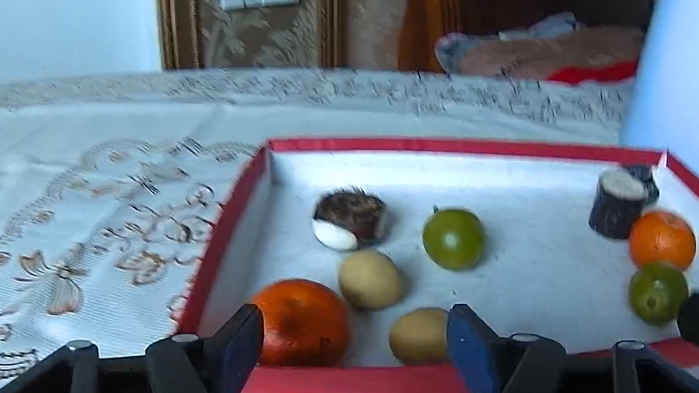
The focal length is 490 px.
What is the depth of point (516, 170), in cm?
33.3
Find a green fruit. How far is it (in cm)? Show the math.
Position in the image: (452, 236)
Endpoints: (422, 239), (485, 239)
Apparent span = 485 − 422 = 63 px
Actual span ≈ 3.4 cm
Depth = focal length × actual span / apparent span = 490 × 3.4 / 63 = 26.4 cm
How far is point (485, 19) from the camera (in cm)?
124.1
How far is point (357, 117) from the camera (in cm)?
47.0
